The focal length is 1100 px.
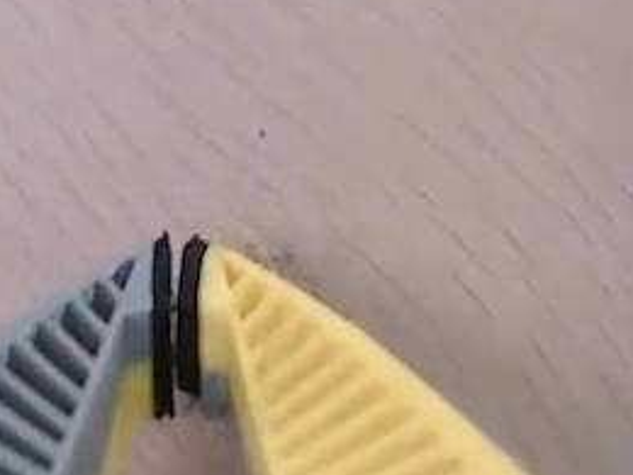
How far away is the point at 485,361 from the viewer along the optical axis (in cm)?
14.2

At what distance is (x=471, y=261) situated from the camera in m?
0.141

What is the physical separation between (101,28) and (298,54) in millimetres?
25

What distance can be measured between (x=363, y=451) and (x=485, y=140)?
54 mm

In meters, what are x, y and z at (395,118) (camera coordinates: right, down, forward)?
(0.010, -0.015, 0.140)

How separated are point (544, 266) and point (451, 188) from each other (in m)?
0.015

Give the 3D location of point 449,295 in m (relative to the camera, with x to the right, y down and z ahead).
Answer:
(0.016, 0.007, 0.141)

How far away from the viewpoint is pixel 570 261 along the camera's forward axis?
142 millimetres

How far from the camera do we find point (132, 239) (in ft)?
0.454

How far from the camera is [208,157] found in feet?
0.454

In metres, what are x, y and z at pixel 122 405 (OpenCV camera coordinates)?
(-0.019, 0.017, 0.111)

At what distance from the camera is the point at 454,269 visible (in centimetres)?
14.1

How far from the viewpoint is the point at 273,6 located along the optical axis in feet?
0.452

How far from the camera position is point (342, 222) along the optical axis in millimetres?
140

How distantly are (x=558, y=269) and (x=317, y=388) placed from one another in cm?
4.8

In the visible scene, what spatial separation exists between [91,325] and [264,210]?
3.4 centimetres

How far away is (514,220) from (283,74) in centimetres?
3.4

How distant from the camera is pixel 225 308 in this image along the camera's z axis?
117 millimetres
